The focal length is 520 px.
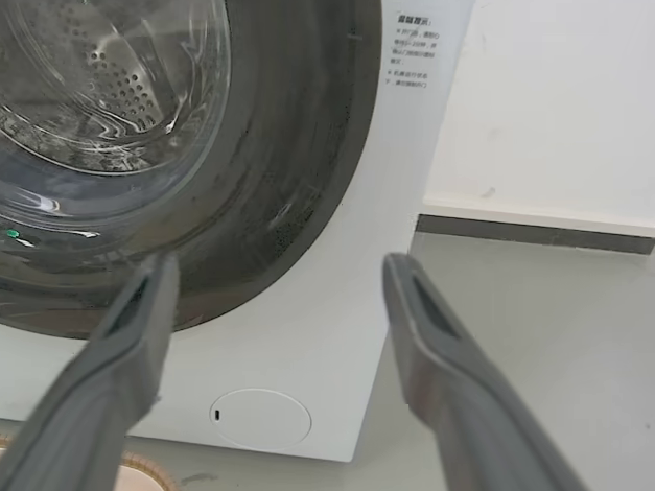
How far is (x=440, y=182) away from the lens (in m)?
1.077

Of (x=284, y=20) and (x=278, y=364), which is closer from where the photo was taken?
(x=284, y=20)

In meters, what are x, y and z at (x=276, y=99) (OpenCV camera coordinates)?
(-0.035, -0.098, 0.341)

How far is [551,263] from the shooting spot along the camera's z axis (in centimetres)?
110.0

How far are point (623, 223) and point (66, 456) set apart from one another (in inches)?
48.61

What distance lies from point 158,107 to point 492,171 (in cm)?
79.4

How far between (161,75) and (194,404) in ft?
1.158

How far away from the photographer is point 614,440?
0.733 metres

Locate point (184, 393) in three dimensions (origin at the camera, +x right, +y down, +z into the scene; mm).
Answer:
(-158, 162, 556)

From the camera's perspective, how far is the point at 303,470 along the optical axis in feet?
2.051

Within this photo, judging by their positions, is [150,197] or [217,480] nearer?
[150,197]

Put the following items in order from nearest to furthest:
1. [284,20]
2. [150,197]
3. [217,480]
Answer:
[284,20], [150,197], [217,480]

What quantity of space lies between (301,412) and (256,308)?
0.495 feet

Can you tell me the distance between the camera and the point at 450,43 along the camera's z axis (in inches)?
13.95

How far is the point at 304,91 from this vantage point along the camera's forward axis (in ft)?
1.093

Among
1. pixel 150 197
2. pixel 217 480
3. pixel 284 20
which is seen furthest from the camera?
pixel 217 480

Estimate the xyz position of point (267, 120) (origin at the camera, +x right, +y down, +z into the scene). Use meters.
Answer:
(-0.041, -0.086, 0.351)

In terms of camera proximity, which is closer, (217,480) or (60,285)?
(60,285)

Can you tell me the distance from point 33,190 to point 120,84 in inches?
5.04

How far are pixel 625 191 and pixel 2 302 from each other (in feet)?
3.627

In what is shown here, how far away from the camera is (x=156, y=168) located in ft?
1.403

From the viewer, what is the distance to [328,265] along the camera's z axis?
17.99 inches

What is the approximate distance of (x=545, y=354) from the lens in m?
0.862
